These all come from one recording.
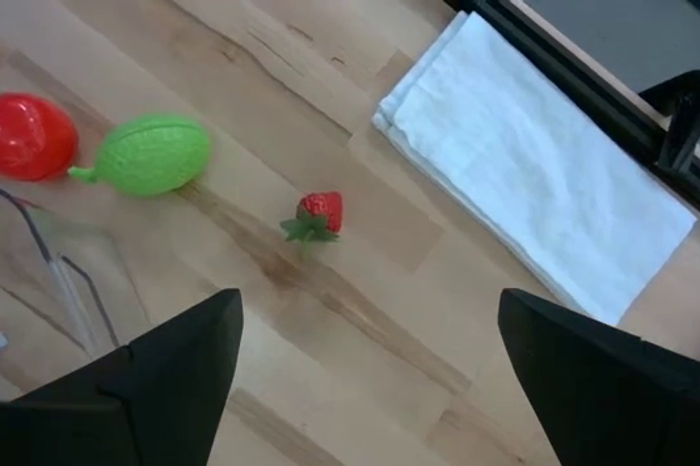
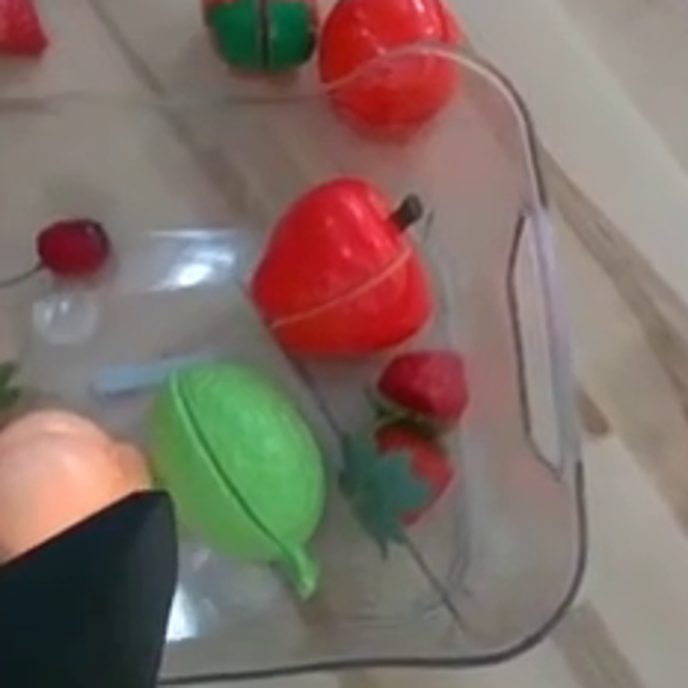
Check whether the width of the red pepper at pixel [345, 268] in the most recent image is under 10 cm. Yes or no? Yes
